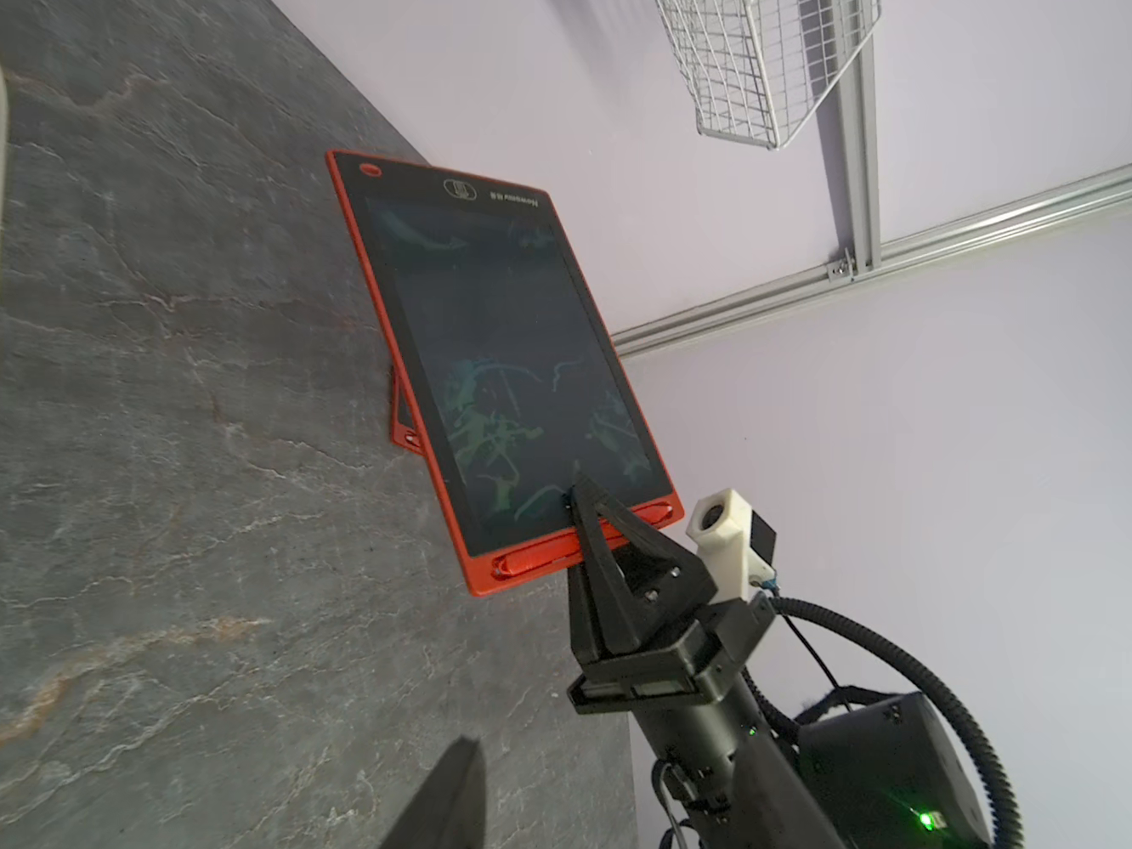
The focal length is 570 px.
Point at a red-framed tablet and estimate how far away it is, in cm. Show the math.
Location: (512, 381)
Edge pixels: (440, 168), (580, 562)
Span in the image = √((580 - 440)² + (562 - 168)²) = 418 px
True span ≈ 21.1 cm
Depth = focal length · true span / span in the image = 570 · 21.1 / 418 = 28.8 cm
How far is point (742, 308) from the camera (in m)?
0.846
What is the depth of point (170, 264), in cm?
30.8
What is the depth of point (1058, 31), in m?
0.507
